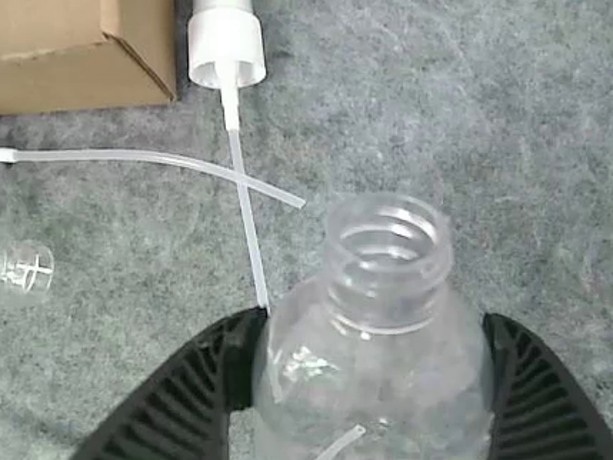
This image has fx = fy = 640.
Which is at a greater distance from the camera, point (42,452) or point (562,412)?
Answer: point (42,452)
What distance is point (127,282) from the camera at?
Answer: 0.22 metres
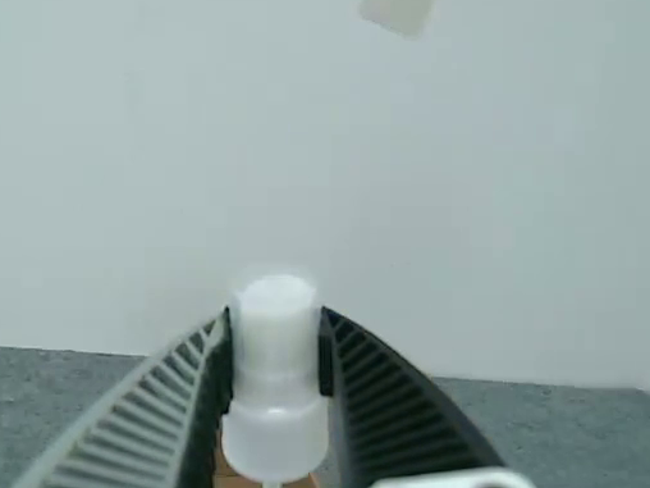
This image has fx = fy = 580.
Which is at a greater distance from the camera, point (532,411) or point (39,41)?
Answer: point (532,411)
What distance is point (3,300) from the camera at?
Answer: 0.49 metres
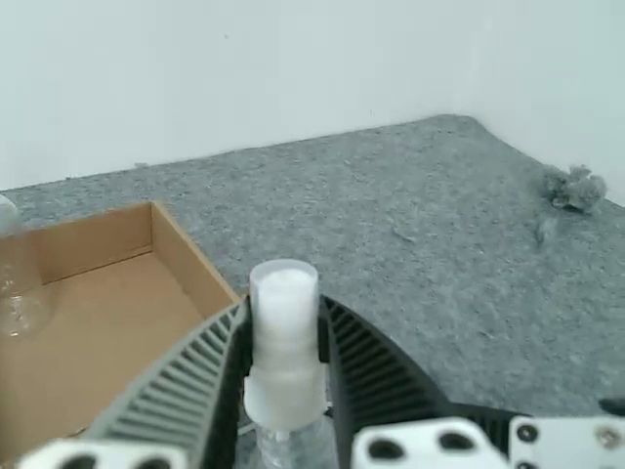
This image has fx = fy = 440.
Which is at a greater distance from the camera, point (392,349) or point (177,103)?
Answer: point (177,103)
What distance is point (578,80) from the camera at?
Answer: 0.63 metres
